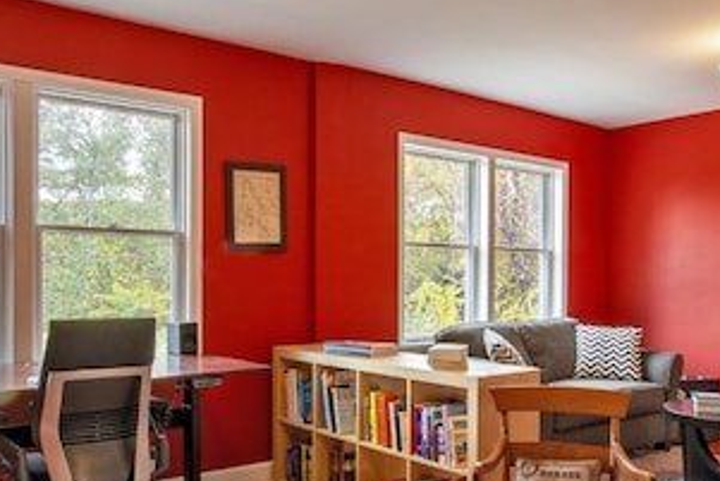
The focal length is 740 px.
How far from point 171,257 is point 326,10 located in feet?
4.83

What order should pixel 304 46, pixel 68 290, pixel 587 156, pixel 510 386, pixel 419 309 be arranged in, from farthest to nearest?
pixel 587 156
pixel 419 309
pixel 304 46
pixel 68 290
pixel 510 386

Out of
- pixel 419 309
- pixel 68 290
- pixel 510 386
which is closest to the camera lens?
pixel 510 386

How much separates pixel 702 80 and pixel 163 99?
3.36 metres

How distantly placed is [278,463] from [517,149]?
300cm

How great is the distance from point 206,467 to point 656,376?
319cm

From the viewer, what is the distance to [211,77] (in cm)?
408

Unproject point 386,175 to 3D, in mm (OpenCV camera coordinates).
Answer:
(164, -394, 4775)

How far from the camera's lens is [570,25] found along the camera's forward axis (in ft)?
12.7

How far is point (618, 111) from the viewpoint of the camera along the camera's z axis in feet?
19.1

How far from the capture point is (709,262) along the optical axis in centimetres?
570

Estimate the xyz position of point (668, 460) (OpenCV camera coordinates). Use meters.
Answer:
(1.98, 1.42, 4.66)

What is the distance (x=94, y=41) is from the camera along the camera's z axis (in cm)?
369

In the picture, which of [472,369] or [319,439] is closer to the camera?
[472,369]

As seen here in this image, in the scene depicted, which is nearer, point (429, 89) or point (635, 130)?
point (429, 89)

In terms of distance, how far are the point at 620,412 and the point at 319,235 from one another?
2299 mm

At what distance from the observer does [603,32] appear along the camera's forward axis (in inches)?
157

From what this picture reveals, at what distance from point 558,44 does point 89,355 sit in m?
3.00

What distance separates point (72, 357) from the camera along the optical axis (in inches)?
99.3

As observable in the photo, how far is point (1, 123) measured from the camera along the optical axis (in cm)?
342

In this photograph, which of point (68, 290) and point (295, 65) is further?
point (295, 65)

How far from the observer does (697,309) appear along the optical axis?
5750 mm

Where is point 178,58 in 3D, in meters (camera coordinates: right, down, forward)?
(-0.95, -0.93, 3.97)
